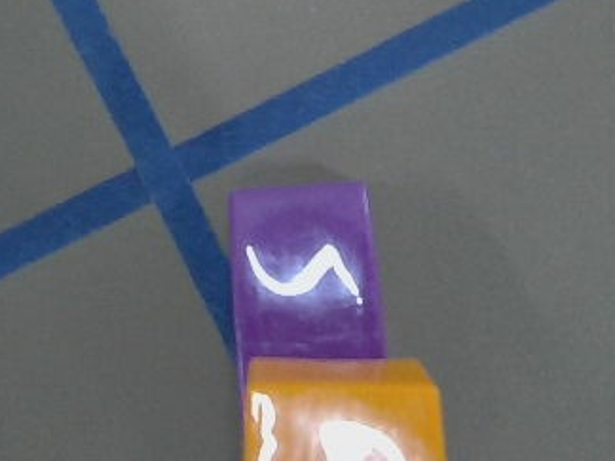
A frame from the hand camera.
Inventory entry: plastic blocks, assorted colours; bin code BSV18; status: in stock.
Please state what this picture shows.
The picture shows a glossy purple block-like object and a glossy orange one on or above a grey surface marked with crossing strips of blue tape.

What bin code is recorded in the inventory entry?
BSV18

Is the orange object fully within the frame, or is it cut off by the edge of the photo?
It is cut off by the bottom edge of the photo.

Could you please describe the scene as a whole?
A plain grey surface fills the background, with two straight blue strips crossing each other towards the upper left. A shiny purple object lies near the centre, partly covered by a shiny orange object at the bottom edge. Bright white reflections appear on both objects.

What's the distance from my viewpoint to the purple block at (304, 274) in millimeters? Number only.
187

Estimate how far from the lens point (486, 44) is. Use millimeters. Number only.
214

